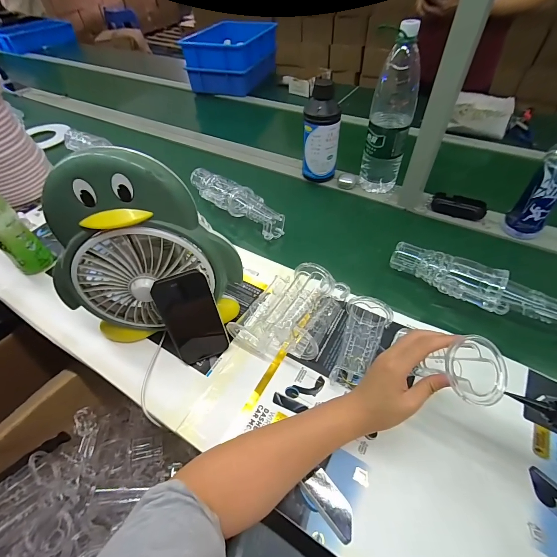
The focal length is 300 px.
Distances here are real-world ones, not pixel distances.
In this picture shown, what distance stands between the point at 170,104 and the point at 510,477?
2511 millimetres

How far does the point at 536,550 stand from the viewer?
32.1cm

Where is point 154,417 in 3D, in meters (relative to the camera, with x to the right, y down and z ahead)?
(-0.179, 0.201, 0.432)

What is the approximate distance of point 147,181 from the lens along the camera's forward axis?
342 mm

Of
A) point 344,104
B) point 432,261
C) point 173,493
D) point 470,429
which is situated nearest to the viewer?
point 173,493

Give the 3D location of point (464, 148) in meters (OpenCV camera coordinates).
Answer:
(0.582, -0.406, 0.939)

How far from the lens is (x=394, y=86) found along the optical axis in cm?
59.5

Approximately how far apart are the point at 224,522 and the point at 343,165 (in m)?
1.030

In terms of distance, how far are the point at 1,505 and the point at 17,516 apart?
3.6cm

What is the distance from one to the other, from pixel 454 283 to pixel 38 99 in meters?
1.694

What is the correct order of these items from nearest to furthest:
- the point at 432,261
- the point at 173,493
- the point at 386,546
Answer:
the point at 173,493 < the point at 386,546 < the point at 432,261

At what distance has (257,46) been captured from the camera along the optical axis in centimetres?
116.9

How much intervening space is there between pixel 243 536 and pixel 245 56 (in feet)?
4.604

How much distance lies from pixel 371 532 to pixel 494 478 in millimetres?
163

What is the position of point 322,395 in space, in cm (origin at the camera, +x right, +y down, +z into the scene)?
(6.4, 16.9, 43.4)

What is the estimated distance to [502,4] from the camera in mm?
986

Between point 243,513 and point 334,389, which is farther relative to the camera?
point 334,389

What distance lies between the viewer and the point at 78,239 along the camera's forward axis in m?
0.367

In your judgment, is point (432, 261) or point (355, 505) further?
point (432, 261)

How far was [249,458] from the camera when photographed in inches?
13.47

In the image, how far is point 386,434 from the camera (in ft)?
1.288

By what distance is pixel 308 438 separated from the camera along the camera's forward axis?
344mm

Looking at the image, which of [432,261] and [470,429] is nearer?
[470,429]
